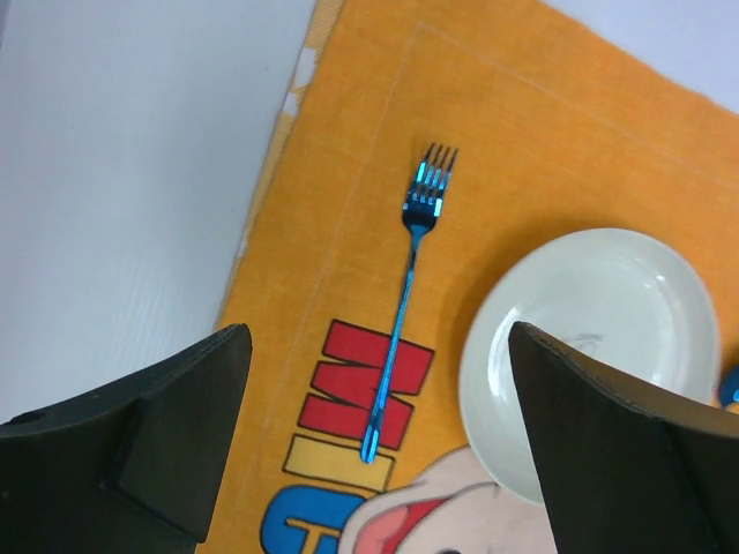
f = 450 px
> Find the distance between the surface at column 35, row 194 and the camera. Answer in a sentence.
It's 24.8 centimetres away.
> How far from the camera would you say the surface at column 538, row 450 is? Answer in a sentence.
The depth is 12.2 centimetres.
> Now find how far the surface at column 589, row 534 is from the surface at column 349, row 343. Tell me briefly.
Estimated: 20.9 centimetres.
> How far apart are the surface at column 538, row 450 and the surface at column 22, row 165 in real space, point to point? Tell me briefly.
29.0 centimetres
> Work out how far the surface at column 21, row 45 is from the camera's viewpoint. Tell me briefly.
About 23.9 centimetres.
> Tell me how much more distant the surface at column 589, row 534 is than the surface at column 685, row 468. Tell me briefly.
3.0 centimetres farther.
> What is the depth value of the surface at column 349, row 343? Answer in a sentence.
It's 29.2 centimetres away.
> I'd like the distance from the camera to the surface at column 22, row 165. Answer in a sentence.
It's about 24.6 centimetres away.
